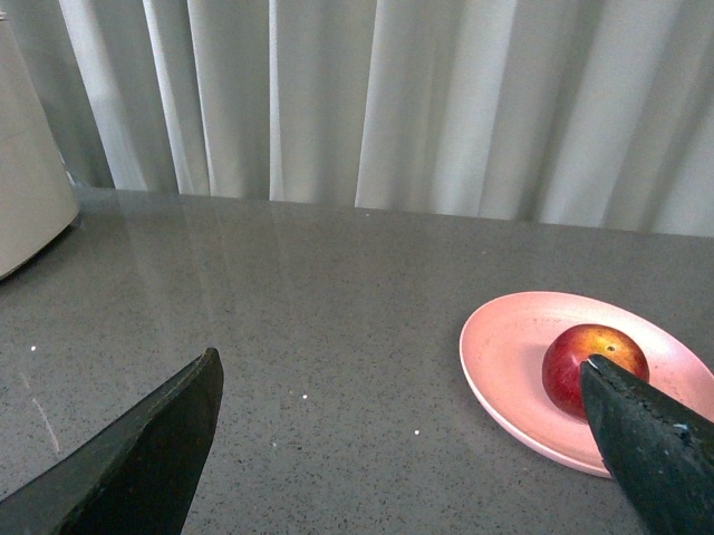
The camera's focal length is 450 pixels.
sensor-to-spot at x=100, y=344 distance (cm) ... 46.6
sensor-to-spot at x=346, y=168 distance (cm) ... 75.2
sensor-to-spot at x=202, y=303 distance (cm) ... 53.0
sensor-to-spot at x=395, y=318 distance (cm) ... 50.7
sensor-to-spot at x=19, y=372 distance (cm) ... 43.1
